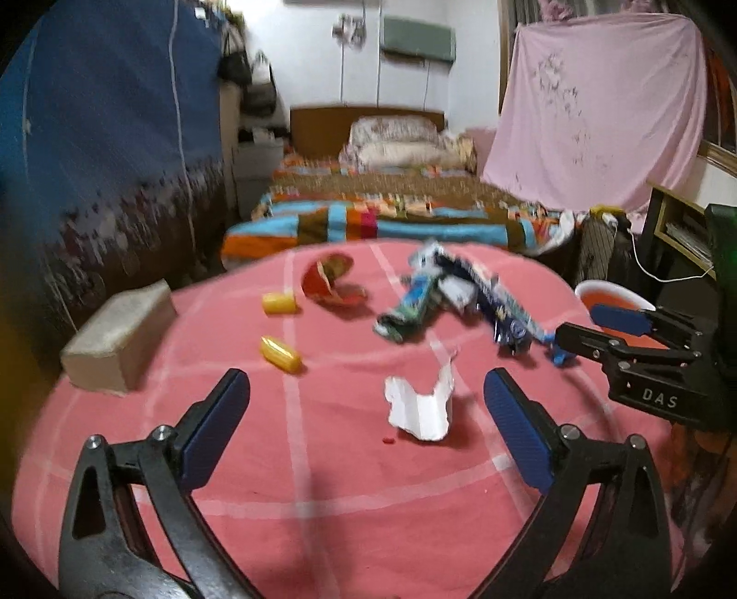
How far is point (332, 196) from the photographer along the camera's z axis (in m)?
1.055

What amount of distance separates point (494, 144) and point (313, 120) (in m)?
1.515

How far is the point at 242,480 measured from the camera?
0.378ft

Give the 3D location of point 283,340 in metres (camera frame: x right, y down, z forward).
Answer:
(-0.061, 0.035, 0.208)

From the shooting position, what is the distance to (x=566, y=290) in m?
0.268

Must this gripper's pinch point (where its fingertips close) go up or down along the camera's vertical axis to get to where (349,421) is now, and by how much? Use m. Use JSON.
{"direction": "down", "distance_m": 0.038}

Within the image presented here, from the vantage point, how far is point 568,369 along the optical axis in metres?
0.172

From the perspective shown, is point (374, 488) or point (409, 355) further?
point (409, 355)

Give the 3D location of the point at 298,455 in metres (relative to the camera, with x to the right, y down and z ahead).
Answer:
(-0.035, 0.086, 0.131)

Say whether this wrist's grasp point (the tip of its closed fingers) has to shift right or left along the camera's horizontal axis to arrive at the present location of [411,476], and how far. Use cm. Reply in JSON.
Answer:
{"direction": "right", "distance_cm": 2.5}

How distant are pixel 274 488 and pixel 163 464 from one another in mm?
88

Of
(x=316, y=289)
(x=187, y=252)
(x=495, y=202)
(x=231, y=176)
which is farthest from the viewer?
(x=231, y=176)

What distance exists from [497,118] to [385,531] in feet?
7.414

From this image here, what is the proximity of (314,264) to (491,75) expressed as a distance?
2289 mm

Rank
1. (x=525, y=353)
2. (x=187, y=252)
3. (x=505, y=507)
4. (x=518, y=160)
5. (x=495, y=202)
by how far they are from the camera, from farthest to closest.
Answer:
(x=518, y=160) > (x=495, y=202) > (x=187, y=252) > (x=525, y=353) > (x=505, y=507)

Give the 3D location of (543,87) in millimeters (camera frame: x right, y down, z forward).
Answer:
(1060, -1217, 1071)

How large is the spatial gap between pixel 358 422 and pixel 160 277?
3.344ft

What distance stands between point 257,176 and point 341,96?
109.0 centimetres

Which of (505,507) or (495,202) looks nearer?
(505,507)

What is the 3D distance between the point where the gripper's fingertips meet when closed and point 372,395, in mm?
47

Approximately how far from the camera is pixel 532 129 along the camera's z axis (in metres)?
1.266

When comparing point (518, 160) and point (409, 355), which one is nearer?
point (409, 355)

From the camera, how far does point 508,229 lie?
756mm

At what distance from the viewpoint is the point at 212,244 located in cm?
139.8

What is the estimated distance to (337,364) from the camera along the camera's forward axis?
19.0 cm

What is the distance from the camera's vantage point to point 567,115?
98.8 cm

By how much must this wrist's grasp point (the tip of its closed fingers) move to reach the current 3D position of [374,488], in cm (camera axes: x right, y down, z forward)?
(0.6, 6.2, -1.4)
